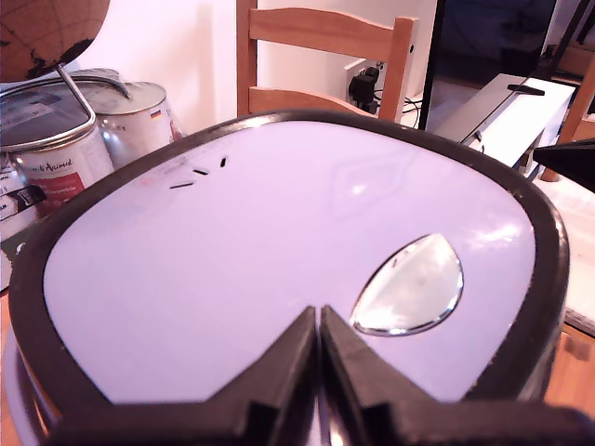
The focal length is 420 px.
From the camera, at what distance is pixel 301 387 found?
0.316ft

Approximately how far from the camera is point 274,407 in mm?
75

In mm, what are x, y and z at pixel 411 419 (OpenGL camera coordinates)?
(14, -25, -54)

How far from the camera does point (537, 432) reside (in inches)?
2.03

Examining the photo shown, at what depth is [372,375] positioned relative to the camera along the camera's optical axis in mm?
88

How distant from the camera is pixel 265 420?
6.6 centimetres

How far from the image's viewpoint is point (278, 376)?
0.088m

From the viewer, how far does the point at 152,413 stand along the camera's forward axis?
0.057 metres

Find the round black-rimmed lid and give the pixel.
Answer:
(280, 261)

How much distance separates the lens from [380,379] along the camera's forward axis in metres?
0.086

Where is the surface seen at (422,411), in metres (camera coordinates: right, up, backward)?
(0.016, -0.025, -0.056)
